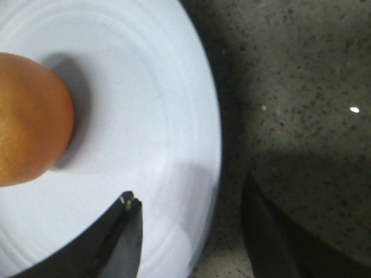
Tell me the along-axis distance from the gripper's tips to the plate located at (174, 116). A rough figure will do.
Roughly 51 millimetres ahead of the tips.

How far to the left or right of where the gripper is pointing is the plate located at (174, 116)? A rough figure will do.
Close to 9 millimetres to the left.

